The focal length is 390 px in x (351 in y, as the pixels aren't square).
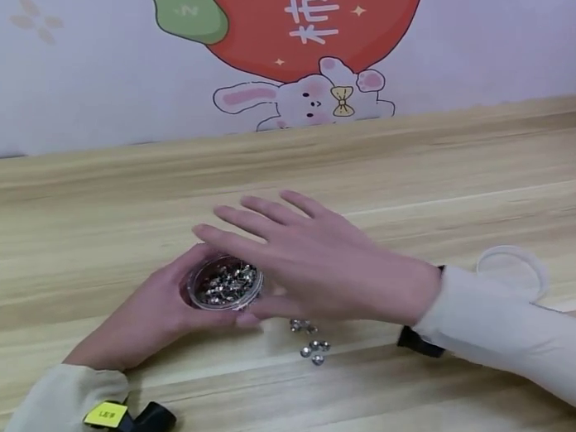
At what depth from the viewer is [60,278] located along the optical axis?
0.456m

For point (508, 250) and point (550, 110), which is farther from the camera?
point (550, 110)

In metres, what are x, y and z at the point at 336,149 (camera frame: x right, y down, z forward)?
(0.066, -0.100, 0.524)

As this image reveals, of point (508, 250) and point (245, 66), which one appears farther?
point (245, 66)

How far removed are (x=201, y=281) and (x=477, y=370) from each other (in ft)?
0.924

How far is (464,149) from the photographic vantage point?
489 millimetres

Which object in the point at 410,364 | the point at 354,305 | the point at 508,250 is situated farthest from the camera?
the point at 508,250

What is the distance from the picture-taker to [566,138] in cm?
46.7

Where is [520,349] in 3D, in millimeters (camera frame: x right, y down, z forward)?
(150, 98, 232)

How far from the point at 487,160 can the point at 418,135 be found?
0.340 feet

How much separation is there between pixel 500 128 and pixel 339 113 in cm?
23.1

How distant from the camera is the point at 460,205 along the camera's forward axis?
0.427 m

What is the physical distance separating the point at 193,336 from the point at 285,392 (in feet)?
0.343

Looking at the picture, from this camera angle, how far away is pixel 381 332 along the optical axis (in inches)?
14.16

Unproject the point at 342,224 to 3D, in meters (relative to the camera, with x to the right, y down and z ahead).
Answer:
(0.042, 0.007, 0.301)

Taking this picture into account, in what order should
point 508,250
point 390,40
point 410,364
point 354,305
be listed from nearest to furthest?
point 354,305 < point 410,364 < point 508,250 < point 390,40

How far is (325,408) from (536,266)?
0.841ft

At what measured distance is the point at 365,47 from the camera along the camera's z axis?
1.530ft

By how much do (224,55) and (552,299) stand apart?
1.547 ft

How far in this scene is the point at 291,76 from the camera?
0.502 metres

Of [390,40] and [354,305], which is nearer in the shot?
[354,305]

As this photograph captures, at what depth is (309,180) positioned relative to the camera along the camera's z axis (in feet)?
1.625

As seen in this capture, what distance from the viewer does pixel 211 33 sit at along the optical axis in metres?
0.453
